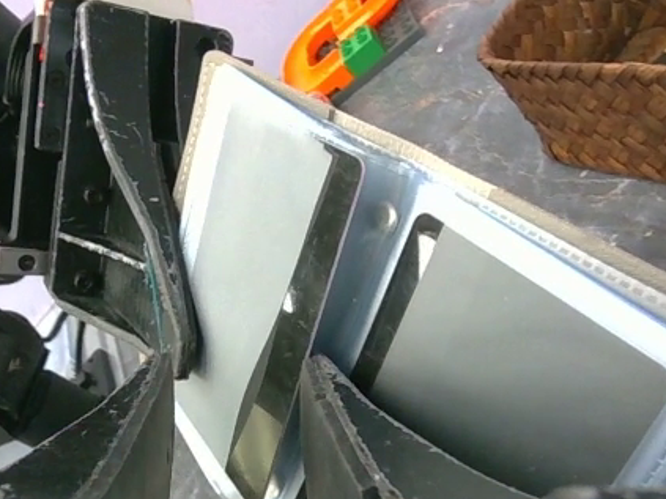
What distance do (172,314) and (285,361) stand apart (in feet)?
0.148

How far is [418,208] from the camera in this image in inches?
5.00

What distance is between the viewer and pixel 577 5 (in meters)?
0.383

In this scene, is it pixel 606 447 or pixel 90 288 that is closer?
pixel 606 447

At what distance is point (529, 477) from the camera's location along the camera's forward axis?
0.108 meters

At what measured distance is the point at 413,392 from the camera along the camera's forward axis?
0.418 feet

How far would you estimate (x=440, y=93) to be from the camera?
511 millimetres

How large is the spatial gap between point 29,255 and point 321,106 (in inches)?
5.39

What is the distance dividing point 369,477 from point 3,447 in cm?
71.4

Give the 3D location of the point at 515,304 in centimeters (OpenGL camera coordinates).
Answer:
(2.8, -0.9, -11.1)

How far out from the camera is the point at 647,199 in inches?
13.39

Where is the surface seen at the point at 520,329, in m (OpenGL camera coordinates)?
(0.029, -0.013, -0.110)

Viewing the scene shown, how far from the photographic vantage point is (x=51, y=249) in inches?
8.81

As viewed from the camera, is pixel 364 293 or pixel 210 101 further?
pixel 210 101

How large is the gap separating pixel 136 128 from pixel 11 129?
0.116 meters

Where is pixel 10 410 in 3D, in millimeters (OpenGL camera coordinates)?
(-239, -119, -472)

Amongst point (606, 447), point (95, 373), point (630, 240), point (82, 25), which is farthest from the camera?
point (95, 373)

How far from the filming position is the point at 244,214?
0.161 metres

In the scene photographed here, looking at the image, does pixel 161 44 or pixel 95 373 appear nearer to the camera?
pixel 161 44

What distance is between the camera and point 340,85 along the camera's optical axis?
0.598m

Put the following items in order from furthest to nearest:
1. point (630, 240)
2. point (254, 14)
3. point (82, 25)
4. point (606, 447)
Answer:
point (254, 14) → point (630, 240) → point (82, 25) → point (606, 447)

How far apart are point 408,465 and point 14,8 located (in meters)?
0.731

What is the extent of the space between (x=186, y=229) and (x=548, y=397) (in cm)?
11.1
